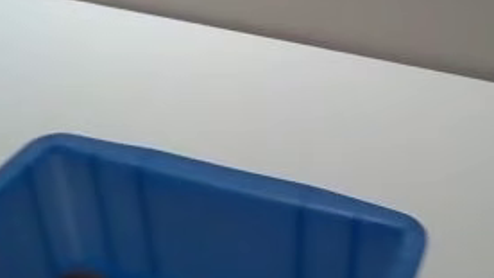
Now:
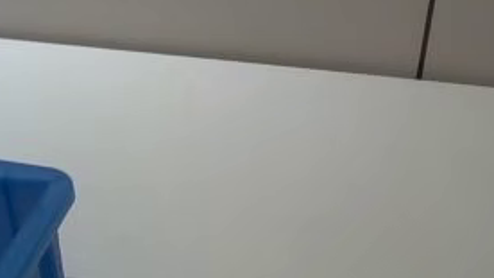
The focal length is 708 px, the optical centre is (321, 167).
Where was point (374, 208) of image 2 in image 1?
out of view
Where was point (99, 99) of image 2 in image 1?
[391, 118]
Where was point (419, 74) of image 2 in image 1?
out of view
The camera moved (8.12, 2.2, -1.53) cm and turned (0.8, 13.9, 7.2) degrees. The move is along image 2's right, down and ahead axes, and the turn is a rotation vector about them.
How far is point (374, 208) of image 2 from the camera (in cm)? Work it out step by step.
Match in image 1: out of view, so can't triangulate
Estimated depth ~ 41.1 cm
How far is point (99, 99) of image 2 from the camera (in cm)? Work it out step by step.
Match in image 1: (391, 118)
Lens distortion: small
With the camera's turn undone = (391, 118) rotated by (-0.8, -13.9, -7.2) degrees = (213, 130)
Parallax in x = 213 - 99 = 114 px
Pixels from centre = 213 - 321 = -108 px
Depth = (focal length * move right - pixels from centre * move ahead) / parallax = (708 * 8.12 - (-108) * (-1.53)) / 114 = (5748.96 - 165.24) / 114 = 5583.72 / 114 = 49.0 cm
